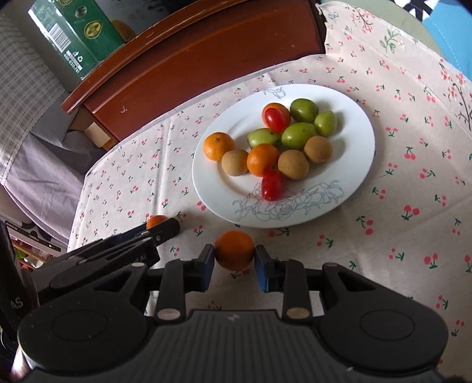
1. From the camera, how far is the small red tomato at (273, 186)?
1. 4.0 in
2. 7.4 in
2. 7.4 in
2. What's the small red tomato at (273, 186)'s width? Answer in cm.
2.0 cm
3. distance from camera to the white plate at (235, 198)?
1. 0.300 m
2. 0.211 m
2. 0.211 m
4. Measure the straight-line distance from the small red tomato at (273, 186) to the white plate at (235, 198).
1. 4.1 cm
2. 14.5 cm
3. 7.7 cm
1. 4.1 cm
